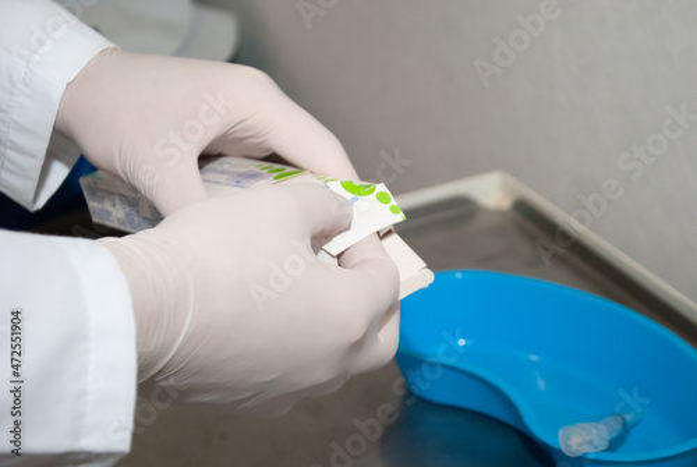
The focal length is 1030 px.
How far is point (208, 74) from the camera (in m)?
0.52
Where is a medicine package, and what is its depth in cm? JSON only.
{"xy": [264, 173], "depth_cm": 50.7}
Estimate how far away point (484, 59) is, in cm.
67.2
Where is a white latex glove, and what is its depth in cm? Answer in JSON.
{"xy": [187, 121], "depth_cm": 50.7}
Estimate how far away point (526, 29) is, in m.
0.63
